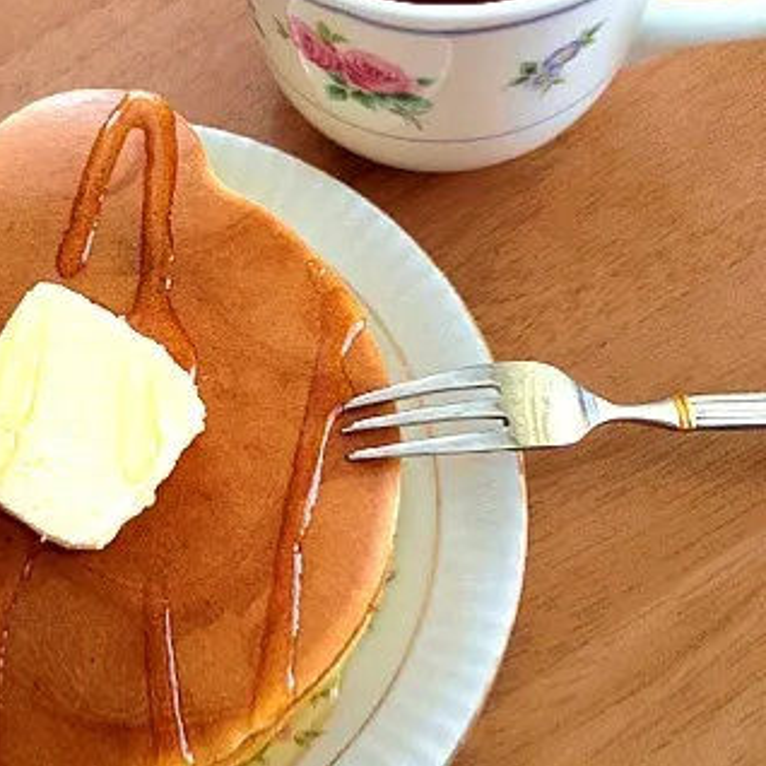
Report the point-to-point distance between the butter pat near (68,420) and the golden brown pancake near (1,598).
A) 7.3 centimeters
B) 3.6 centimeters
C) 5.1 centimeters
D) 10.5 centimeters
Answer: B
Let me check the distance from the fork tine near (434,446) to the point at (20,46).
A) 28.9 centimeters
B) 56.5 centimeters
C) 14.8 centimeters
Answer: C
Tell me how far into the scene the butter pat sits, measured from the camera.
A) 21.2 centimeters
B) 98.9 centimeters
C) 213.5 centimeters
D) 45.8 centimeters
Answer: D
